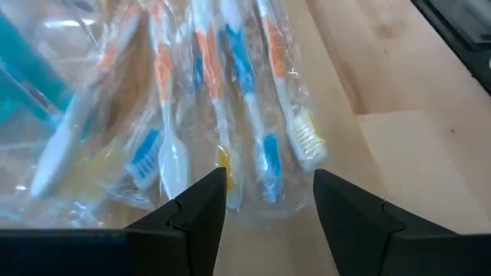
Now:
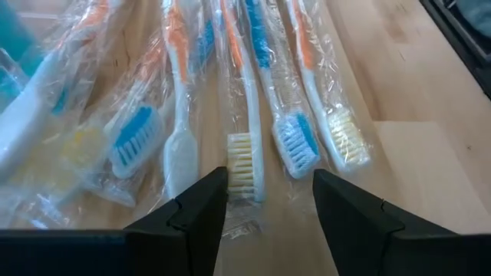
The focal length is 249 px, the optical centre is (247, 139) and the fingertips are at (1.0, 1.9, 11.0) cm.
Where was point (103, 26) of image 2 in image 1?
[112, 67]
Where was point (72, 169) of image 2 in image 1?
[100, 184]
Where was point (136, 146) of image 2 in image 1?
[150, 160]
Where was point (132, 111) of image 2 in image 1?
[144, 132]
